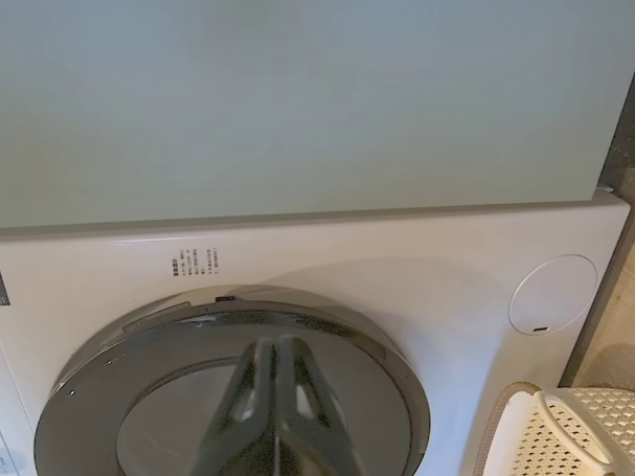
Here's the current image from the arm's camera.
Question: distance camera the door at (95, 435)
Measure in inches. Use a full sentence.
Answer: Seen from the camera, the door at (95, 435) lies at a depth of 22.7 inches.

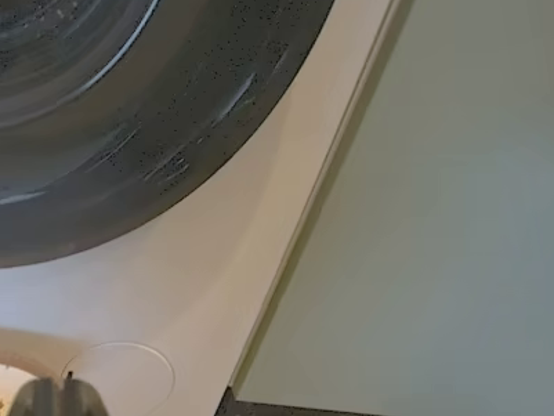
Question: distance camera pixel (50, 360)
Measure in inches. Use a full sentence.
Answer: Seen from the camera, pixel (50, 360) lies at a depth of 24.1 inches.

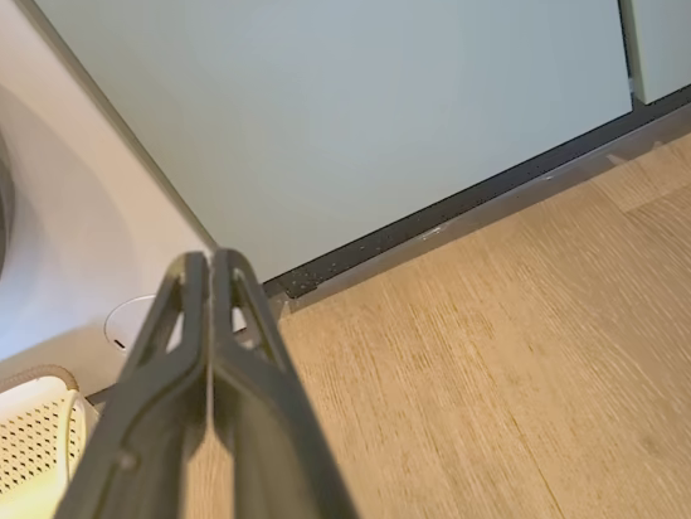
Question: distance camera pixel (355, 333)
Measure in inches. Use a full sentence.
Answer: Seen from the camera, pixel (355, 333) lies at a depth of 27.8 inches.

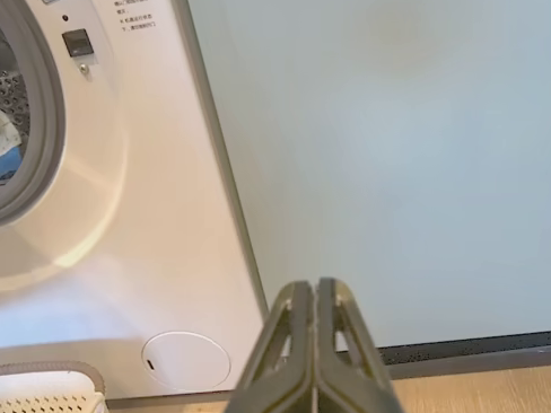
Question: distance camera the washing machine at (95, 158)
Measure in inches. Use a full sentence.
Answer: Seen from the camera, the washing machine at (95, 158) lies at a depth of 22.7 inches.

